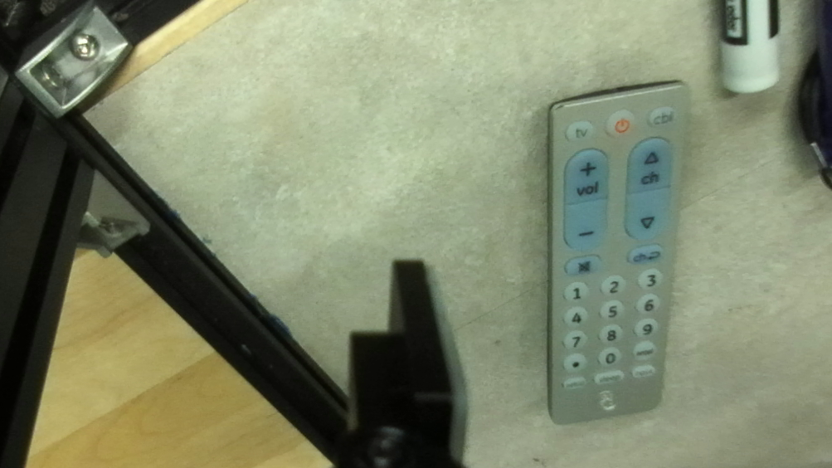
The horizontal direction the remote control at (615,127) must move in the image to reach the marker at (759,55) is right.
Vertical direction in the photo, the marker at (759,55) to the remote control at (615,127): down.
